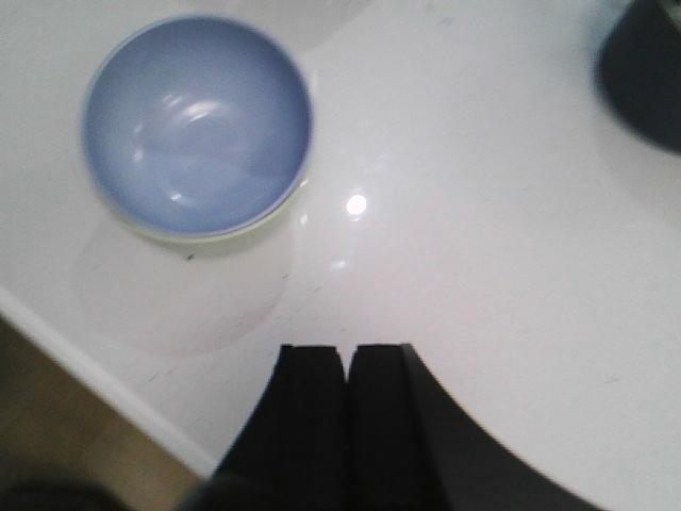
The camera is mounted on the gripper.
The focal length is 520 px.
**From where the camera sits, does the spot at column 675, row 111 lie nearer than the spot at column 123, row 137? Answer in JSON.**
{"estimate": false}

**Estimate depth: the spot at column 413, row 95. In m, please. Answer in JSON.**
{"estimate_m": 0.440}

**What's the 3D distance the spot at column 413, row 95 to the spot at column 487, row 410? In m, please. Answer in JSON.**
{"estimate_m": 0.257}

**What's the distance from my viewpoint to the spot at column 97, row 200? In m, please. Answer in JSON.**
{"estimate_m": 0.366}

